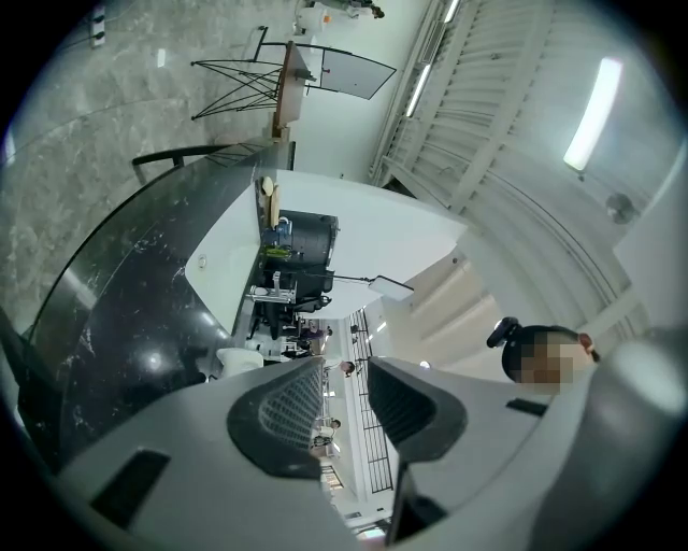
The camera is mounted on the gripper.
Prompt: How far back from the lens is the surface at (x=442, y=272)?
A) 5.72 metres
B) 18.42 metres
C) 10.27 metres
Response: A) 5.72 metres

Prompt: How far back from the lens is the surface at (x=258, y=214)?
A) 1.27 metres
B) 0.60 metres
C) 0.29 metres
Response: B) 0.60 metres

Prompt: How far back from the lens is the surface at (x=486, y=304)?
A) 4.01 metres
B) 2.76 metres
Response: A) 4.01 metres

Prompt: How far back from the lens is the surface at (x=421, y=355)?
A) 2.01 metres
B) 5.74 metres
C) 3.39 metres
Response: B) 5.74 metres

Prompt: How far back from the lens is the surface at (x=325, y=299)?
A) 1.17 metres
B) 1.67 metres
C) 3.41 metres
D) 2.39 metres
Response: D) 2.39 metres

